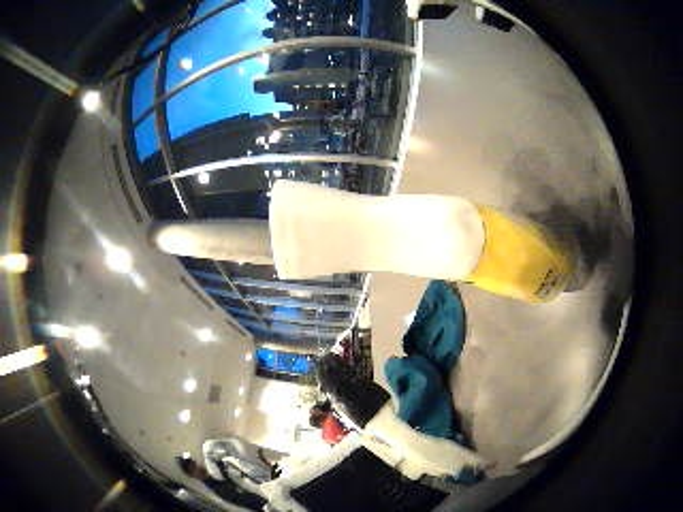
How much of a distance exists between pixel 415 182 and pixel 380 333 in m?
0.618

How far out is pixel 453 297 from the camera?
0.789 feet

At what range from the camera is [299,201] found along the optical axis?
0.069 m

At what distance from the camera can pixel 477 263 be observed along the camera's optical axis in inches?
2.66

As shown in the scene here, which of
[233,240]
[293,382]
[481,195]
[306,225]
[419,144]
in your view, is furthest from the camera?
[293,382]

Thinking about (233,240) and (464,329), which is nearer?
(464,329)

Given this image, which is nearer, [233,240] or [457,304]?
[457,304]

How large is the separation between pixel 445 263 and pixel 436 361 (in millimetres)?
273

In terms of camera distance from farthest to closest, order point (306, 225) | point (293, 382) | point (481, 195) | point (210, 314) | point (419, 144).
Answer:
point (293, 382) > point (210, 314) > point (419, 144) > point (481, 195) > point (306, 225)

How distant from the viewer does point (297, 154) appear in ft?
5.310

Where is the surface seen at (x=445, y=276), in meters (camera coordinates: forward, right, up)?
(0.078, 0.058, -0.013)

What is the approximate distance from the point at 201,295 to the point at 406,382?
4.833 metres

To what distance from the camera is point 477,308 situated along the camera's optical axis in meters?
0.192

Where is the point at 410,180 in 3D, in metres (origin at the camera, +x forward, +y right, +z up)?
(0.483, 0.238, 0.239)

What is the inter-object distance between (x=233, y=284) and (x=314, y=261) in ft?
14.112

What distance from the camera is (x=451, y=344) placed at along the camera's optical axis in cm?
21.1

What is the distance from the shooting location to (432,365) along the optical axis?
0.678 feet

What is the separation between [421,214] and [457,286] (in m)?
0.260

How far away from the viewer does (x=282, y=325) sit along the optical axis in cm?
532.8

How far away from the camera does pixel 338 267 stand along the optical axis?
3.05 inches

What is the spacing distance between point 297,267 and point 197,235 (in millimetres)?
2482

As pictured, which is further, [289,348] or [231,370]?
[289,348]

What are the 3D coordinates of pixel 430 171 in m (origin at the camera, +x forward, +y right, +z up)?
(0.358, 0.236, 0.209)
